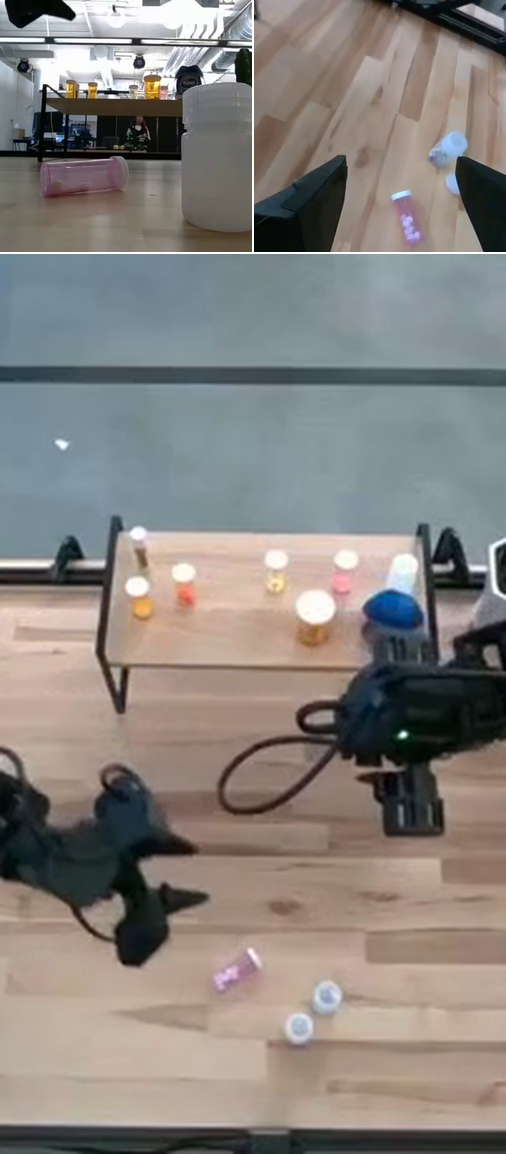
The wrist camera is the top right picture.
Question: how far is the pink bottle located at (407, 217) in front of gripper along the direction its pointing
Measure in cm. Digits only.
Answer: 14.9

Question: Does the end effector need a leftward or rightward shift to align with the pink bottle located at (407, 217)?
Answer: right

